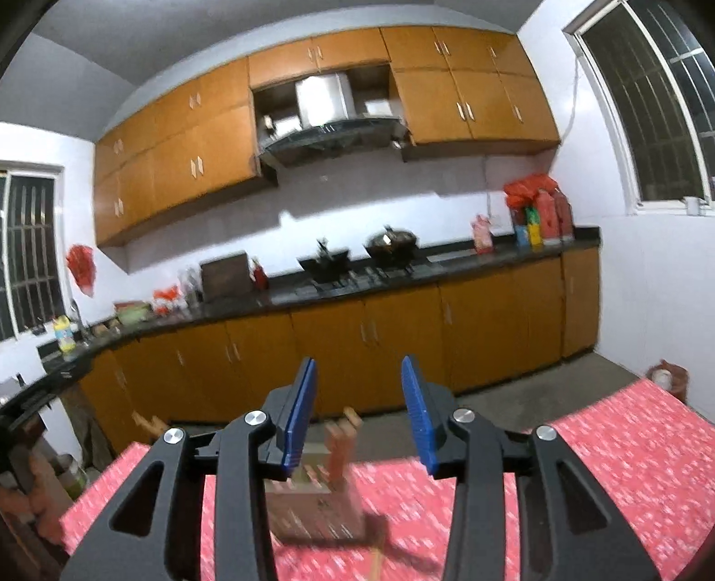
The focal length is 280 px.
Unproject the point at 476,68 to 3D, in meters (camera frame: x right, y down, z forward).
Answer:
(0.796, -1.495, 1.323)

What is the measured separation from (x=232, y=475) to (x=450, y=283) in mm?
1408

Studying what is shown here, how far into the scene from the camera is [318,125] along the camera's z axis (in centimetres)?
134.7

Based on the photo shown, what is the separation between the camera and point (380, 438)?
133.3cm

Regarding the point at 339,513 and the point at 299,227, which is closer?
the point at 339,513

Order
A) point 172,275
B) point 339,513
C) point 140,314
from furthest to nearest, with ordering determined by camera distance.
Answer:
point 172,275 > point 140,314 > point 339,513

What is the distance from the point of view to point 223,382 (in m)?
1.482

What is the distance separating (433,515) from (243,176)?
5.712 feet

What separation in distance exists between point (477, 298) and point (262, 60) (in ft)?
6.644

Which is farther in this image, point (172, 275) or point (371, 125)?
point (172, 275)

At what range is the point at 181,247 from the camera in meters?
1.945

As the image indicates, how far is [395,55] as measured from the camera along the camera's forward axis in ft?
4.363

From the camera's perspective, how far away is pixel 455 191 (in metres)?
1.838

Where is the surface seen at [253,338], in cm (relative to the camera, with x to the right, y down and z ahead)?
(-55.7, 25.5, 142.7)

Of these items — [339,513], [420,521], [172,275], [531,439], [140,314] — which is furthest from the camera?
[172,275]

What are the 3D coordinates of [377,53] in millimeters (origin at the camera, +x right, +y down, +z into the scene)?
(123, -1524, 1329)

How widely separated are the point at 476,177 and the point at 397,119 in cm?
80.6

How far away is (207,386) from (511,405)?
70.16 inches

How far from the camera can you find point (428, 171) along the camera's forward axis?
182.2 cm

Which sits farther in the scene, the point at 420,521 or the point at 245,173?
the point at 245,173

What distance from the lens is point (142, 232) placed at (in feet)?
5.898

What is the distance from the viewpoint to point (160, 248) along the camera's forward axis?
1.951 m

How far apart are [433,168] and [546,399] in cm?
166.7
